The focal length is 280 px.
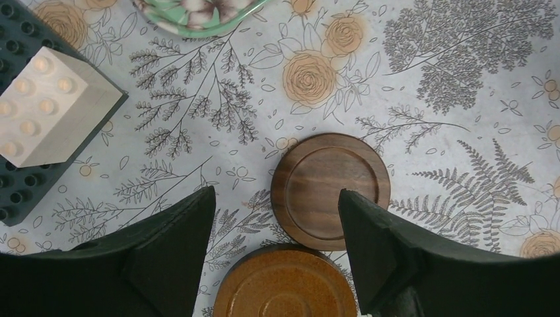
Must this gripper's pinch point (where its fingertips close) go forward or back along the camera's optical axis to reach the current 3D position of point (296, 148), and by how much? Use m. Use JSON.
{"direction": "forward", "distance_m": 0.059}

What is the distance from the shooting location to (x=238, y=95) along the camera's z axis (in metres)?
0.209

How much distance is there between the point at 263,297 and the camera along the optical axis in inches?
8.45

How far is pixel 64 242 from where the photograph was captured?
21.4 cm

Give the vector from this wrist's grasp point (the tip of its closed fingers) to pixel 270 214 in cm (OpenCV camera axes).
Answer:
(-0.6, 2.2, 6.9)

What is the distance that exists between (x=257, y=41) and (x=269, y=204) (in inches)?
4.74

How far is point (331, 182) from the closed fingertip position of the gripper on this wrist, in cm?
7.4

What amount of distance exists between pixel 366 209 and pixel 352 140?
0.344 feet

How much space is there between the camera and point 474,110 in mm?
216

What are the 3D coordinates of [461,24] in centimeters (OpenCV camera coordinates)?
(13.5, -10.2, 21.0)

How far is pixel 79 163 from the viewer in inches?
8.23

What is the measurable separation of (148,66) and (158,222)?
0.499 feet

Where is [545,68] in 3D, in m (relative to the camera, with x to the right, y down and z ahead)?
(0.202, -0.071, 0.216)

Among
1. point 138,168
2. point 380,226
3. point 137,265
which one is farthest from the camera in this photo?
point 138,168

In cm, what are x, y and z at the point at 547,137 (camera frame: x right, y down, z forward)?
(20.9, -1.9, 22.1)

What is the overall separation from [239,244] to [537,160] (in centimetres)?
24.4

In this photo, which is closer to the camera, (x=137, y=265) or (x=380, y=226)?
(x=137, y=265)

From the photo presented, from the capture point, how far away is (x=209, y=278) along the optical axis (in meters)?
0.221

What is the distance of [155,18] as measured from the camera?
7.33 inches

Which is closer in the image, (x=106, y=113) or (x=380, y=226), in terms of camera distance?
(x=380, y=226)

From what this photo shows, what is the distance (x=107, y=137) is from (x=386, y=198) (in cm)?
21.3

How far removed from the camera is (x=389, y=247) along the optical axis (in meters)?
0.083

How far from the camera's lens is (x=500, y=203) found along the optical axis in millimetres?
224

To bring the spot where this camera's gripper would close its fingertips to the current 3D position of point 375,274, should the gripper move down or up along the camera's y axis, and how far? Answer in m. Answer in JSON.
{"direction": "down", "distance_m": 0.019}

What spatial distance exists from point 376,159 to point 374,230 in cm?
12.3

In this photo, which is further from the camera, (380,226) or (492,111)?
(492,111)

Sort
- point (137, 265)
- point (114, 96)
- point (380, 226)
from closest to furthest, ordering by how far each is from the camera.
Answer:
point (137, 265) < point (380, 226) < point (114, 96)
